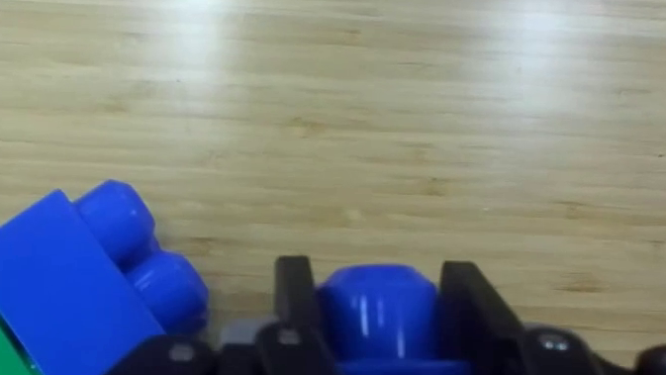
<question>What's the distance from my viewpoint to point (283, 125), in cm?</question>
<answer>31.6cm</answer>
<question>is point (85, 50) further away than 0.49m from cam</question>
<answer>Nope</answer>
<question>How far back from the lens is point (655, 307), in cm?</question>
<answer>31.0cm</answer>
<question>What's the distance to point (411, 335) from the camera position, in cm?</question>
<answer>15.6cm</answer>
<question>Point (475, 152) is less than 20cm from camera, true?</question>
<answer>Nope</answer>
